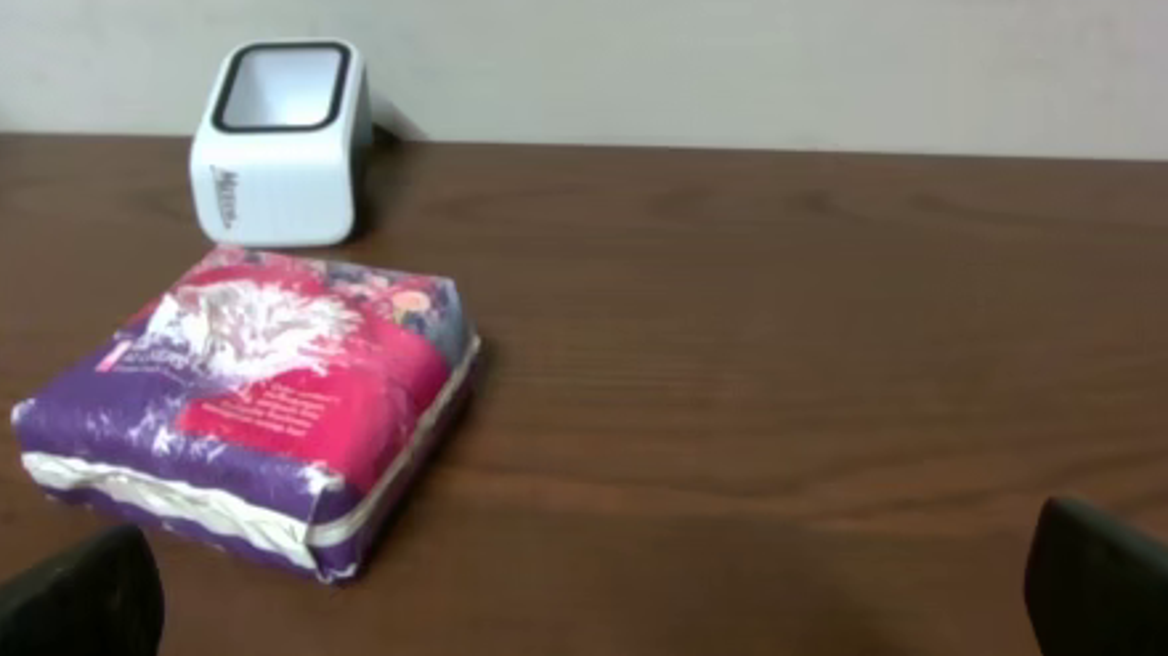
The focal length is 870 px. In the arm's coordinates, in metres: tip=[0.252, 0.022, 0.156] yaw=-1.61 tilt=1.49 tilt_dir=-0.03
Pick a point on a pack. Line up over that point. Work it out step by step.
Pack: at (253, 402)
Going straight down, the gripper lands: below the picture
Gap right in the picture ≈ -0.110 m
Gap up in the picture ≈ 0.162 m
Picture right, in the arm's axes = (cos(yaw), sin(yaw)) = (cos(-1.61), sin(-1.61)) = (-0.039, -0.999)
Picture up, in the arm's axes = (-sin(yaw), cos(yaw)) = (0.999, -0.039)
Move = gap right × picture right + gap up × picture up = -0.110 × (-0.039, -0.999) + 0.162 × (0.999, -0.039) = (0.166, 0.104) m
New position = tip + move = (0.252, 0.022) + (0.166, 0.104) = (0.418, 0.126) m
Length of the move = √(0.166² + 0.104²) = 0.196 m
Already lined up (within 0.02 m)? 0.196 ≥ 0.02, so no
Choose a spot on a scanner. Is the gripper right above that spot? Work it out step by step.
Scanner: at (282, 142)
Going straight down, the gripper lands: below the picture
Gap right in the picture ≈ -0.162 m
Gap up in the picture ≈ 0.369 m
Picture right, in the arm's axes = (cos(yaw), sin(yaw)) = (cos(-1.61), sin(-1.61)) = (-0.039, -0.999)
Picture up, in the arm's axes = (-sin(yaw), cos(yaw)) = (0.999, -0.039)
Move = gap right × picture right + gap up × picture up = -0.162 × (-0.039, -0.999) + 0.369 × (0.999, -0.039) = (0.375, 0.147) m
New position = tip + move = (0.252, 0.022) + (0.375, 0.147) = (0.627, 0.169) m
Length of the move = √(0.375² + 0.147²) = 0.403 m
Lined up (within 0.02 m)? 0.403 ≥ 0.02, so no
